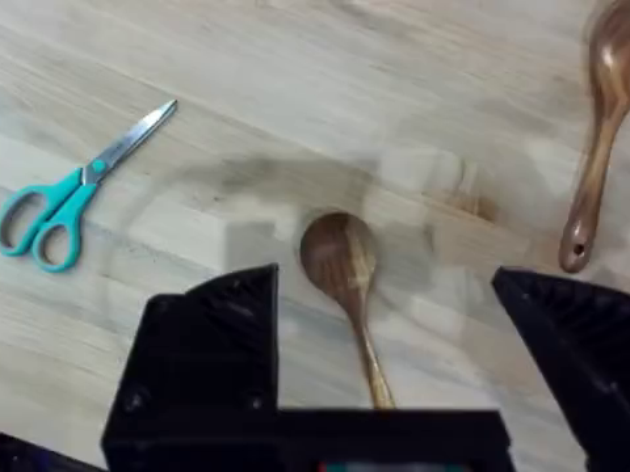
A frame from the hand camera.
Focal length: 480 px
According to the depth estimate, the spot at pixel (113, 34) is 0.423 m from the camera.
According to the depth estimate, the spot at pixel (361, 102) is 0.446 m from the camera.
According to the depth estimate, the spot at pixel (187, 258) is 0.440 m from the camera.
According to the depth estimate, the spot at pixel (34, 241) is 0.418 m from the camera.
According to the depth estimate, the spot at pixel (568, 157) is 0.466 m from the camera.
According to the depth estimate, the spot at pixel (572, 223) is 0.463 m from the camera.
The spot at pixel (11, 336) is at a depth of 0.430 m.
